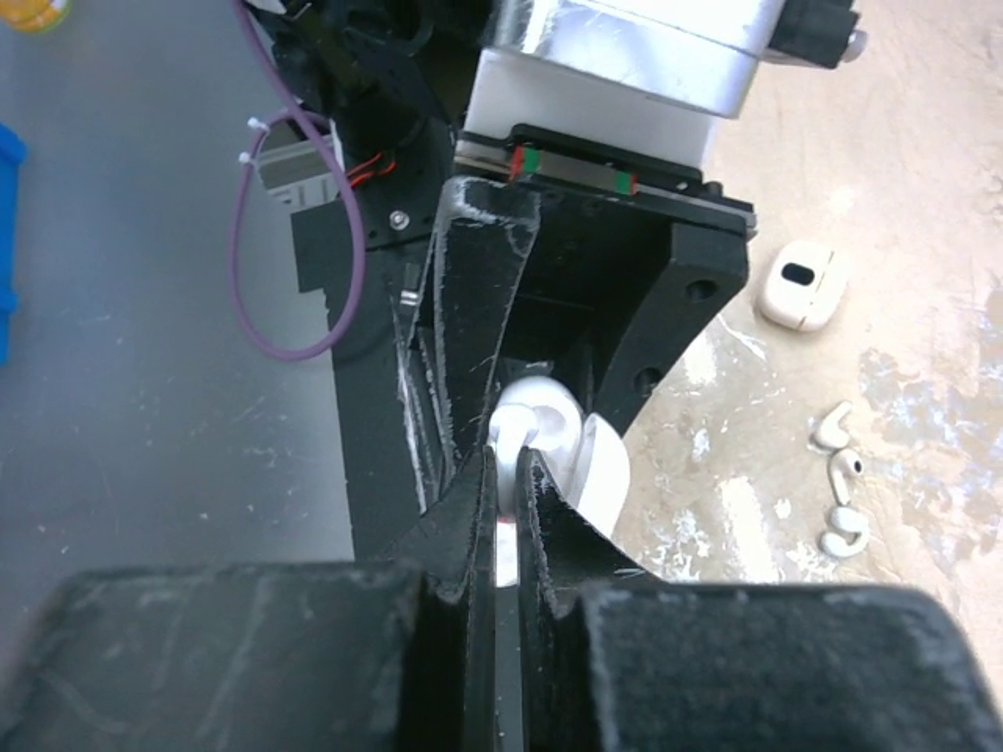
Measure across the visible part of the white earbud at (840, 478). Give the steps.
Actual span ~ 2.7 cm
Edge pixels: (834, 494), (852, 450)
Span in the image = sqrt((852 - 834)**2 + (494 - 450)**2) = 48 px
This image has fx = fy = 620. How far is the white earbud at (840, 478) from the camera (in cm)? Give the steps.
Distance from the camera = focal length * actual span / span in the image = 620 * 2.7 / 48 = 34.9 cm
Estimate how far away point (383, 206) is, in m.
0.436
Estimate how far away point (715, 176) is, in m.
0.415
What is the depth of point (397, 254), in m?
0.431
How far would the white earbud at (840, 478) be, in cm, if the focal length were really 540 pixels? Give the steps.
Distance from the camera = focal length * actual span / span in the image = 540 * 2.7 / 48 = 30.4 cm
